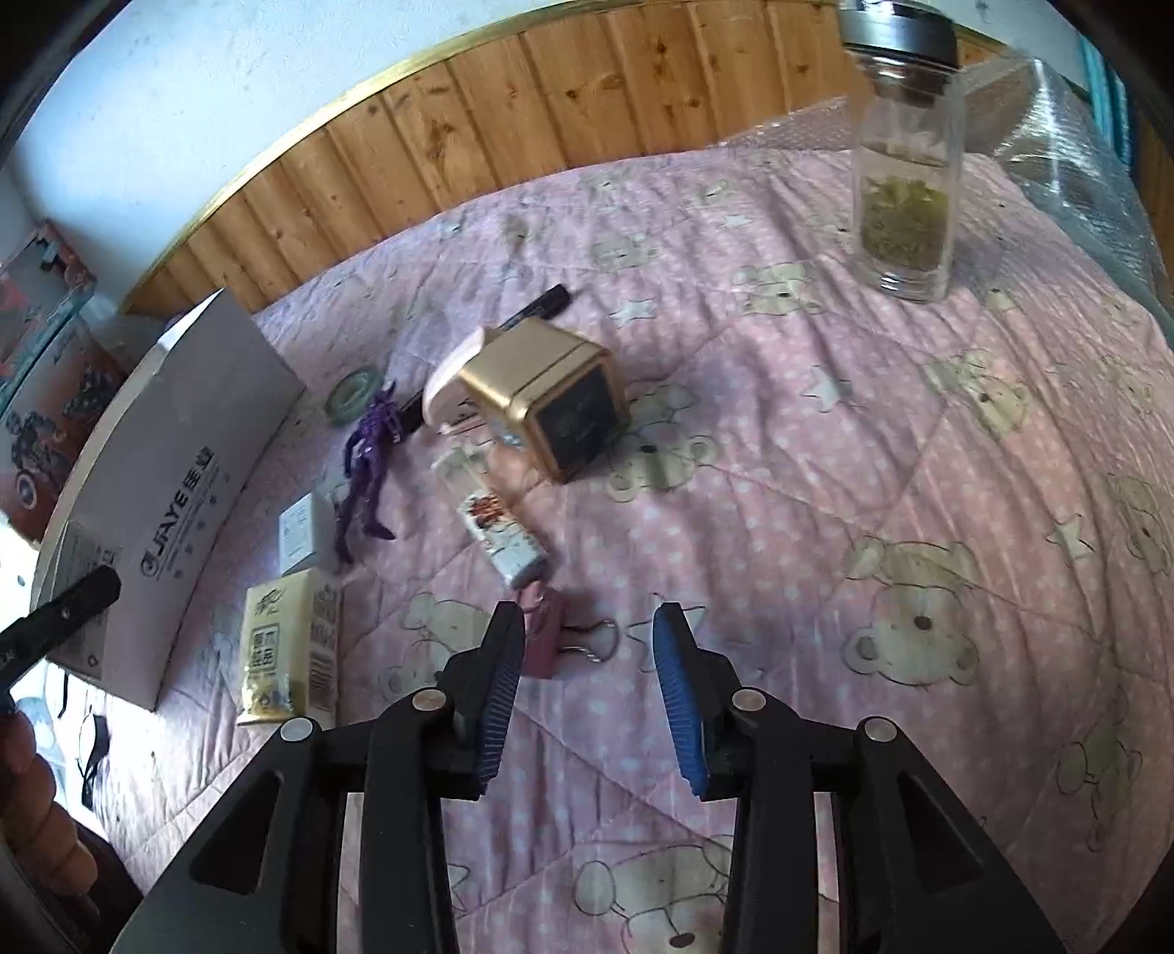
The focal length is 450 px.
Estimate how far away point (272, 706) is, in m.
0.14
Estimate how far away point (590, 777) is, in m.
0.12
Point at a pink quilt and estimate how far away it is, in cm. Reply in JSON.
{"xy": [910, 514], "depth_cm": 13.8}
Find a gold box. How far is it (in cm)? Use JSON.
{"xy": [548, 392], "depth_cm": 16.0}
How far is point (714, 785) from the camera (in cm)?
6.3
